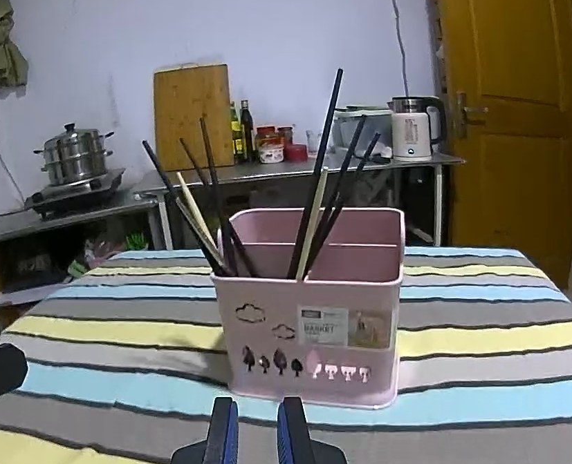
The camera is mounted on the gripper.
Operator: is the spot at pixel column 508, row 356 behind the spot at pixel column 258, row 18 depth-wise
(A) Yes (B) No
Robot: B
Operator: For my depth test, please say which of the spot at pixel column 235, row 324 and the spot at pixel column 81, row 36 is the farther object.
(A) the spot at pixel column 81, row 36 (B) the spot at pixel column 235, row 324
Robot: A
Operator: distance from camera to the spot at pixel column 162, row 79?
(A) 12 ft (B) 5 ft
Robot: B
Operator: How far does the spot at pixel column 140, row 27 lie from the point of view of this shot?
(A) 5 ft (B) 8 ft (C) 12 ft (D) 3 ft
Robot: A
